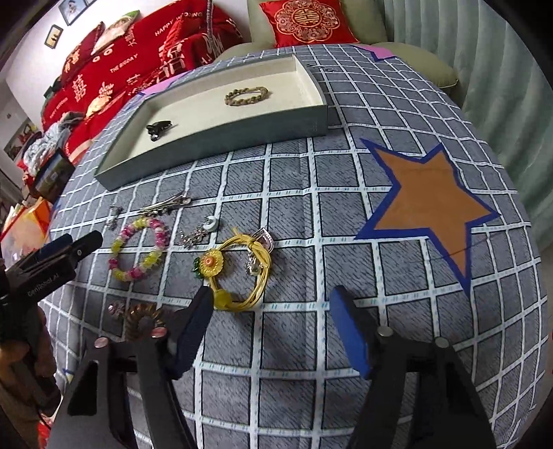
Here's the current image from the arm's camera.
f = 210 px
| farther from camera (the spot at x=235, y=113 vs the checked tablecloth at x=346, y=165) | spot at x=235, y=113 |
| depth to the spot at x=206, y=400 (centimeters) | 10.4 |
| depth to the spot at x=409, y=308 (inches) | 4.3 |
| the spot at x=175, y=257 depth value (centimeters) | 15.7 |
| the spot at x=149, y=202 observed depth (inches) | 7.6 |
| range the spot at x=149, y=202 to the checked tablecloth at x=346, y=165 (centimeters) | 19.3 |
